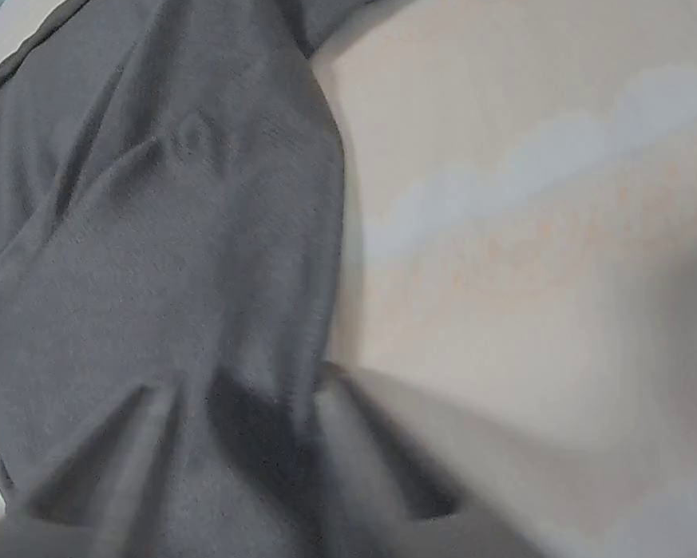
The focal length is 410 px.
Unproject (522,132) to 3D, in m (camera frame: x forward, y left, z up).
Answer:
(0.091, -0.041, 0.031)

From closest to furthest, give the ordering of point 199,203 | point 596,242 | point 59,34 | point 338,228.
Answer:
point 596,242, point 338,228, point 199,203, point 59,34

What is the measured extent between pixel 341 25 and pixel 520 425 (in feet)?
0.412

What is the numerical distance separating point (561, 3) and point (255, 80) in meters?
0.105

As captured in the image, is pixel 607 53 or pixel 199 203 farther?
pixel 199 203

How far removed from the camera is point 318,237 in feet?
0.406

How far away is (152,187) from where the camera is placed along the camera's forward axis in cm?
14.7

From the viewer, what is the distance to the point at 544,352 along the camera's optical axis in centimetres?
8.1

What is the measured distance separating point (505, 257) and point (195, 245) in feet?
0.318

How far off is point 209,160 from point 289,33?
5.8 cm

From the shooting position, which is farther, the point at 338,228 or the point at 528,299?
the point at 338,228

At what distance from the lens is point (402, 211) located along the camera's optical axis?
101mm

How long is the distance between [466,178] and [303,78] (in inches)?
2.89

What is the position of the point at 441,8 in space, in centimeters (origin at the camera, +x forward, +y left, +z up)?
(10.8, -3.2, 7.7)

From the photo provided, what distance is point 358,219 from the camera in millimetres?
112

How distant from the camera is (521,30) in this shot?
0.314 feet

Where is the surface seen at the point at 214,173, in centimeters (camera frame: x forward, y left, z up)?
(14.0, 4.7, 3.7)

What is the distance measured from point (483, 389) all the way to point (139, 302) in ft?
0.372

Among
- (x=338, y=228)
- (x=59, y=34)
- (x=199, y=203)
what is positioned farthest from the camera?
(x=59, y=34)

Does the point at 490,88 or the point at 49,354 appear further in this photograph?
the point at 49,354

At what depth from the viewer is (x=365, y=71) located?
11.5cm

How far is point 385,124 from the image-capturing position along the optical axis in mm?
108

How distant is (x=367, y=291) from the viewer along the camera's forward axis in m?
0.102
